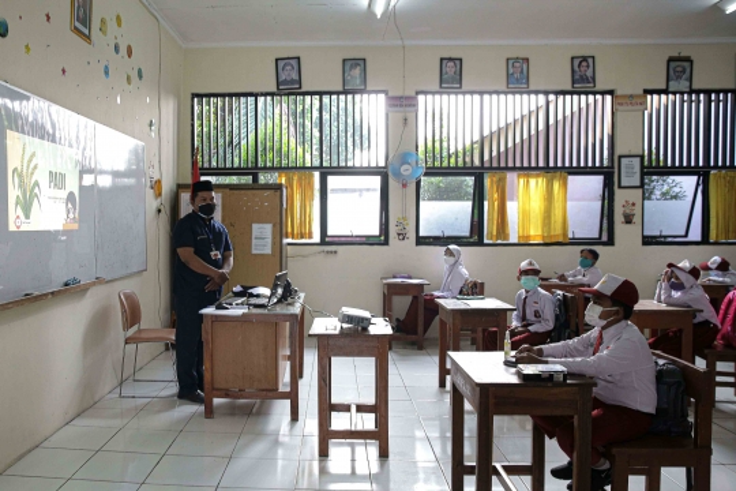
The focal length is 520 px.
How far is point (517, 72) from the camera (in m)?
6.480
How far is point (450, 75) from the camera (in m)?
6.465
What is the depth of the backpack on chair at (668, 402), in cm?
222.3
